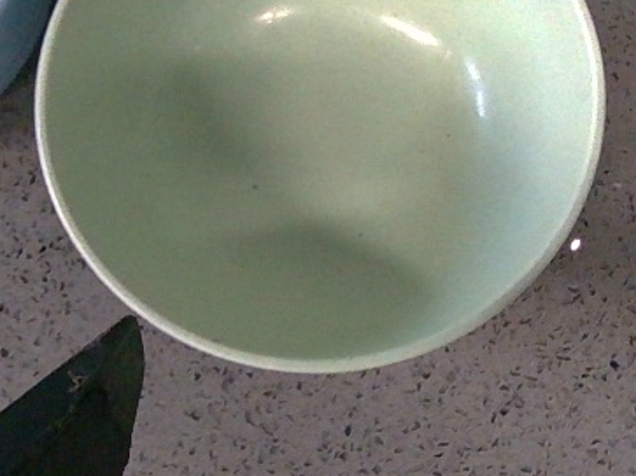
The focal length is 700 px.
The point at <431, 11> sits 206 millimetres from the camera.
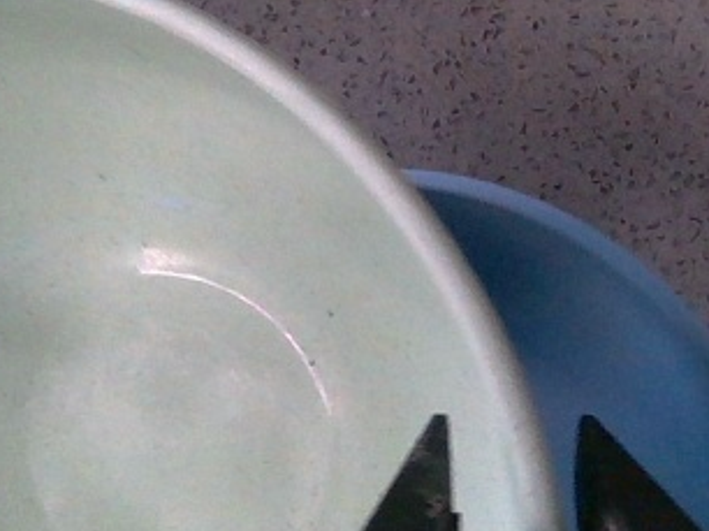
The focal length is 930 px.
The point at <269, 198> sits 133 millimetres from the camera.
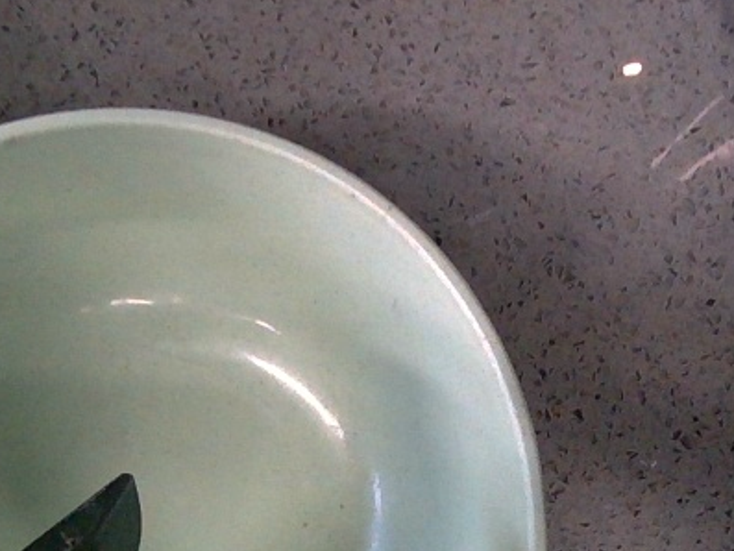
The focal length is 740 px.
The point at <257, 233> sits 141 millimetres from the camera.
